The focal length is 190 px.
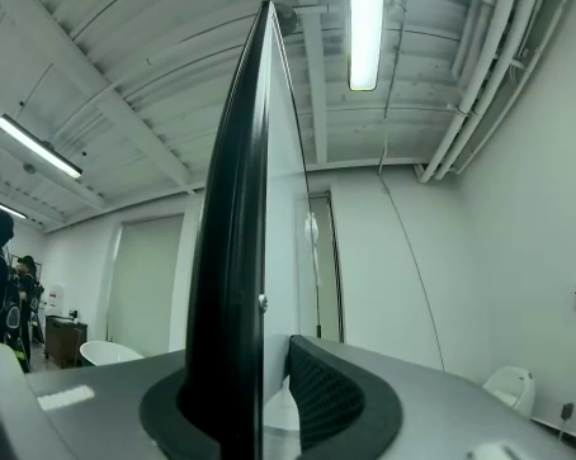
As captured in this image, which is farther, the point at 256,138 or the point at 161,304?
the point at 161,304

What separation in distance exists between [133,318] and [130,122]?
7.128ft

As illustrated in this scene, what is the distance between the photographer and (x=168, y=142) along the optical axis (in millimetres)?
1596

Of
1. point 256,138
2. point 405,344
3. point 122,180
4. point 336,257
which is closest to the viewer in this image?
point 256,138

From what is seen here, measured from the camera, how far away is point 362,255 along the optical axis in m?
1.574

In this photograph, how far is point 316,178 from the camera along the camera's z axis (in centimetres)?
196.7

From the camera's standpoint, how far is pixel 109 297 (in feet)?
6.419

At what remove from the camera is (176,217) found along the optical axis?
2245mm

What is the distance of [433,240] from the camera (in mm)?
1502

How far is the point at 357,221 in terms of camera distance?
5.592 ft

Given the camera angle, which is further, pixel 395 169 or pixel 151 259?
pixel 151 259

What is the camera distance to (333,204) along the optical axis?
181.9 centimetres

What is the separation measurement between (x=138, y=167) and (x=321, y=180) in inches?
81.91

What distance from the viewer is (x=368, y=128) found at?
158.6cm

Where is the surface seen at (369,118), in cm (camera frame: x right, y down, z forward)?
(71.0, -96.9, 148.3)

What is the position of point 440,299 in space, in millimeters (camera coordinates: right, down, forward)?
(1277, 553, 1297)

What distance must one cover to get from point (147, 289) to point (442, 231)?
3223 mm

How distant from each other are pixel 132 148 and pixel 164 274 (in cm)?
144.1

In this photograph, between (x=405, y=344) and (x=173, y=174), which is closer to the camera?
(x=405, y=344)

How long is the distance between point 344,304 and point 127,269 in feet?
8.909

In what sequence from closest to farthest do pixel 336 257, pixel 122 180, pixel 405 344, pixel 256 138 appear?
pixel 256 138 → pixel 405 344 → pixel 336 257 → pixel 122 180

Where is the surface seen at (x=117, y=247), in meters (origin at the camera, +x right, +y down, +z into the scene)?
(-2.554, 0.227, 2.248)

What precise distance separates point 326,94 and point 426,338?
6.727 ft
